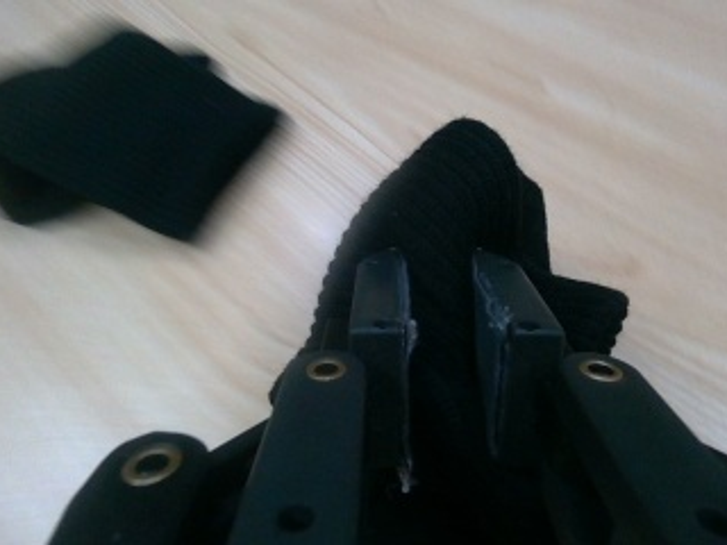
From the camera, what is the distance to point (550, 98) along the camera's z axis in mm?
210

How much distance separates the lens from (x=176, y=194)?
0.174 metres

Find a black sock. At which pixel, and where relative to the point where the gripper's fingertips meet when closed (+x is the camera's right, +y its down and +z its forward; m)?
[462, 194], offset (0.009, -0.026, 0.000)

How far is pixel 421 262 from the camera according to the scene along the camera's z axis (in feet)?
0.350

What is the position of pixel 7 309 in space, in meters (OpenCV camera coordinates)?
(-0.124, 0.013, 0.177)

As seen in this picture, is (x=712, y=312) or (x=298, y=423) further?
(x=712, y=312)

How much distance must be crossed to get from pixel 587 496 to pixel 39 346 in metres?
0.174

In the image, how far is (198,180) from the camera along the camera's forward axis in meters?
0.175

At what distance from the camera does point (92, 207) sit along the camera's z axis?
198 mm

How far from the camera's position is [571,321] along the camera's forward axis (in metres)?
0.125

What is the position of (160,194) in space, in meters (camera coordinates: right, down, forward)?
(-0.070, -0.027, 0.174)

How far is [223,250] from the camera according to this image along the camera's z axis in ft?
0.598

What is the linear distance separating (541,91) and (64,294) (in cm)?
20.7

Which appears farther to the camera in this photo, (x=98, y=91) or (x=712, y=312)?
(x=98, y=91)

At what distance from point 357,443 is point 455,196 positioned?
2.71 inches

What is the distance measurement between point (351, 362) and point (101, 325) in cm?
13.0

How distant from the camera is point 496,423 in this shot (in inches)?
3.22

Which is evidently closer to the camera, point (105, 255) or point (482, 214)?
point (482, 214)
